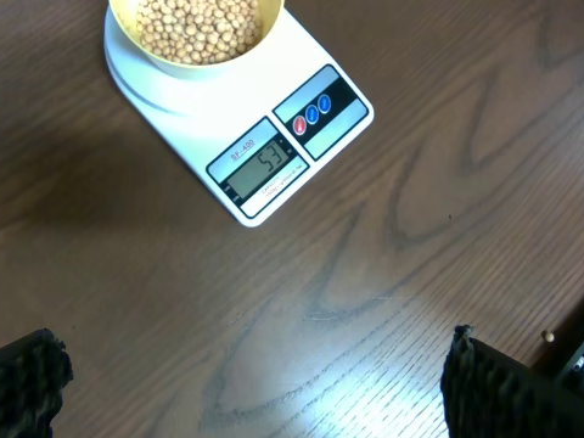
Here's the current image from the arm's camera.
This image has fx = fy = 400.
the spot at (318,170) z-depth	13.1 inches
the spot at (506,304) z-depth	14.1 inches
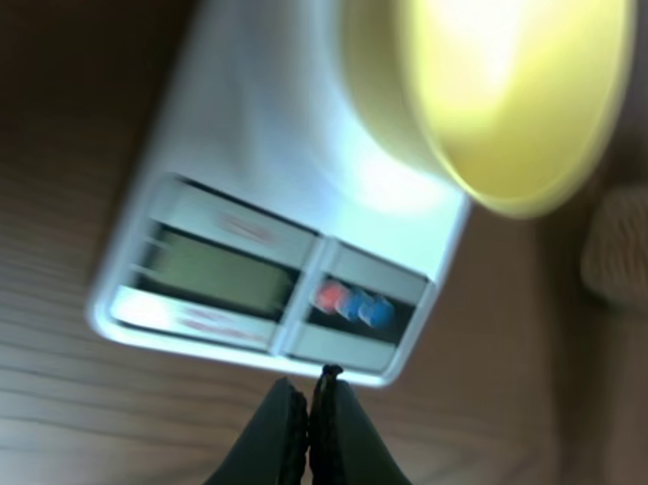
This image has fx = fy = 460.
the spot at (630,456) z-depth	19.8 inches
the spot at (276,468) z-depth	2.4 inches
